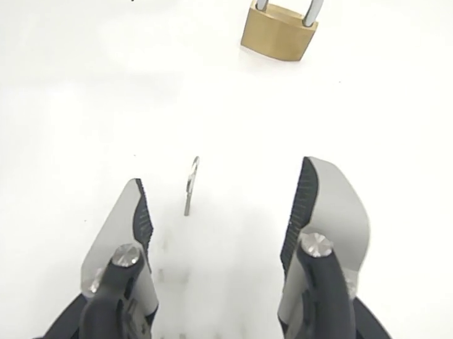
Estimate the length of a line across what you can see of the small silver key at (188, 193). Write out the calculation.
Physical span ≈ 3.6 cm
Endpoints: (184, 215), (196, 156)
Span in pixels = √((196 - 184)² + (215 - 156)²) = 60 px
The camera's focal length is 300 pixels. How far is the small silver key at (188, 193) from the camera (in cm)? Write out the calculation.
Distance from the camera = focal length × physical span / span in pixels = 300 × 3.6 / 60 = 18.0 cm
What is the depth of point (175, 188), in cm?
17.2
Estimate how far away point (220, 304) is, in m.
0.152
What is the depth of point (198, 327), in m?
0.148
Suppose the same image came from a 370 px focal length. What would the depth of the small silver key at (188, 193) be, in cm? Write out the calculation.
Distance from the camera = focal length × physical span / span in pixels = 370 × 3.6 / 60 = 22.2 cm
